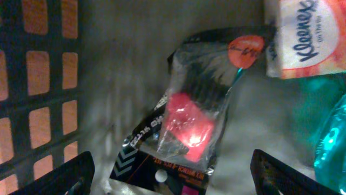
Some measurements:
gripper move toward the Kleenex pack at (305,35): right: 69 millimetres, then up: 62 millimetres, then forward: 23 millimetres
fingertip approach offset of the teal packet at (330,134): 23 millimetres
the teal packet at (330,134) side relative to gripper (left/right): right
